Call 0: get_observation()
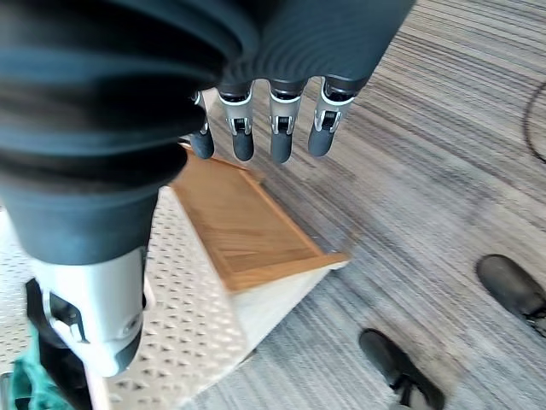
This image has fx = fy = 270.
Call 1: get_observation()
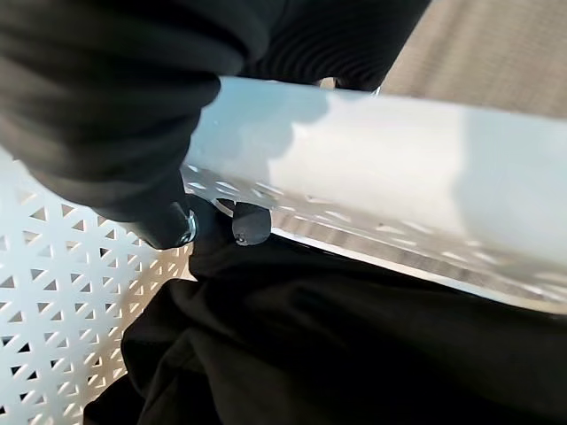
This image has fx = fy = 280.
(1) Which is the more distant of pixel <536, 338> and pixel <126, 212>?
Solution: Pixel <536, 338> is more distant.
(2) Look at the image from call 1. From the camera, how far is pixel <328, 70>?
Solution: Roughly 79 mm from the viewpoint.
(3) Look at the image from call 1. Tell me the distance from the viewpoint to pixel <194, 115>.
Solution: The camera is 65 mm from pixel <194, 115>.
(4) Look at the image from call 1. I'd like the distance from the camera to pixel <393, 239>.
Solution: 83 mm or so.
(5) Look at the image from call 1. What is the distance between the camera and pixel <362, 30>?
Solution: Around 66 mm.
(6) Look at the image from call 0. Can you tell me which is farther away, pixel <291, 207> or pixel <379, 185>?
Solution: Pixel <291, 207> is further.
